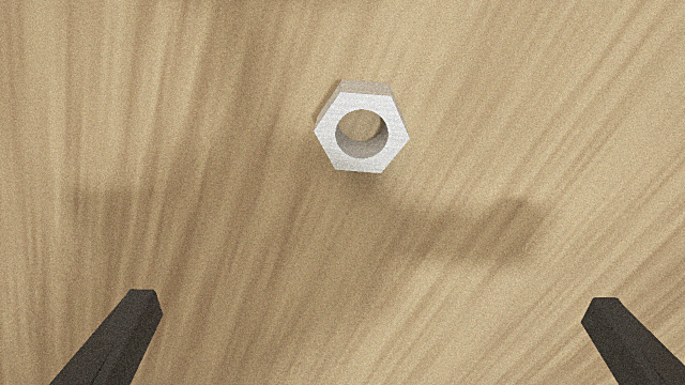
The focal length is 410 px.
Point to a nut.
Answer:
(370, 149)

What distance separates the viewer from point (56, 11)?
0.404 feet

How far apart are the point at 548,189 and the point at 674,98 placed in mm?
46

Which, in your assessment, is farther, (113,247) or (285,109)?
(113,247)

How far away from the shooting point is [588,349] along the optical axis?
0.625 feet

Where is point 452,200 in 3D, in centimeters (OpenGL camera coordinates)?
(4.1, -0.3, -15.2)

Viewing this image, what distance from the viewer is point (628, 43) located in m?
0.120

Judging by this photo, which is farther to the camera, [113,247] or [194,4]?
[113,247]

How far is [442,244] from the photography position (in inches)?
6.40

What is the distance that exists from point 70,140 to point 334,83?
0.098m

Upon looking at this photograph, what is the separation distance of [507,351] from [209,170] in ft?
0.523

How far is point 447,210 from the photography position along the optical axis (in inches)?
6.06

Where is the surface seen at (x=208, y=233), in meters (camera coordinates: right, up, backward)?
(-0.055, -0.017, -0.165)

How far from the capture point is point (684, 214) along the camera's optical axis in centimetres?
15.0

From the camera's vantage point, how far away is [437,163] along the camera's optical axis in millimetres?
144

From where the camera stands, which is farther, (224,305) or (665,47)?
(224,305)

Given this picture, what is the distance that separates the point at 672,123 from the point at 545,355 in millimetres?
119

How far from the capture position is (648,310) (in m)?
0.176
